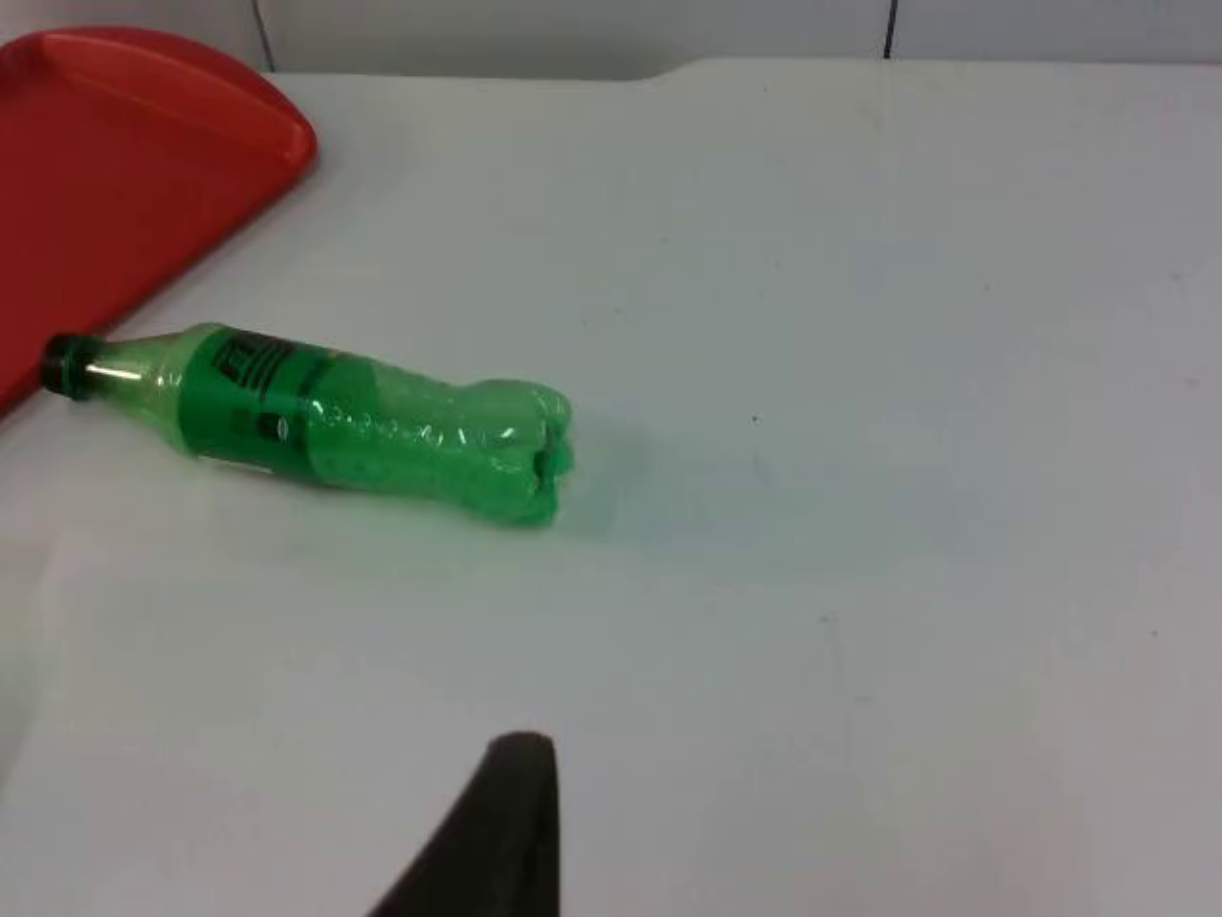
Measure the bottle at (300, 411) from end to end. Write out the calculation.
Actual size ≈ 23.7 cm
Edge pixels: (43, 363), (570, 462)
Apparent size = √((570 - 43)² + (462 - 363)²) = 536 px
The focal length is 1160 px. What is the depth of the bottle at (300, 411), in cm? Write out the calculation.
Depth = focal length × actual size / apparent size = 1160 × 23.7 / 536 = 51.3 cm
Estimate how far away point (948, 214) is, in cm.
61.9
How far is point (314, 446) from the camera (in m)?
0.471
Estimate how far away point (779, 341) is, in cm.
56.1
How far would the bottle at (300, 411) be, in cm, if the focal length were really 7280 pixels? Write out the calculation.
Depth = focal length × actual size / apparent size = 7280 × 23.7 / 536 = 321.9 cm
